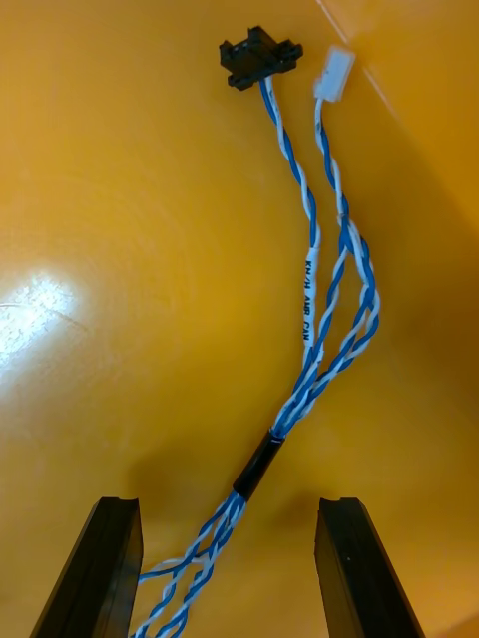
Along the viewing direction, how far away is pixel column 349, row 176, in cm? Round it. 9 cm.
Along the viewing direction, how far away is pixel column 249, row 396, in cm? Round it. 10 cm.
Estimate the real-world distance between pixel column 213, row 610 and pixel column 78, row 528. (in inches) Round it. 2 in.
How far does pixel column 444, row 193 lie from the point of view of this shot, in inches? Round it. 4 in.
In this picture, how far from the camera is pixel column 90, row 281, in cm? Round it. 9 cm.
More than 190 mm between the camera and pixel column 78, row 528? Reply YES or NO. NO.
